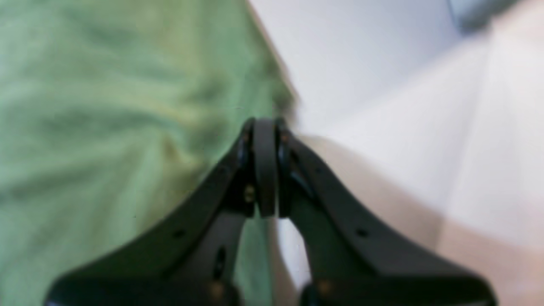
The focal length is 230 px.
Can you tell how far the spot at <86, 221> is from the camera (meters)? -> about 0.126 m
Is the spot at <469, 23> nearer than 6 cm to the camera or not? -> nope
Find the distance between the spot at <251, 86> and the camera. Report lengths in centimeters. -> about 13.3 cm
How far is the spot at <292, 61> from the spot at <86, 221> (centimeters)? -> about 14.6 cm
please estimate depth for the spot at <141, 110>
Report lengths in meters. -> about 0.132 m
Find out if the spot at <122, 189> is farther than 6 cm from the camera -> yep
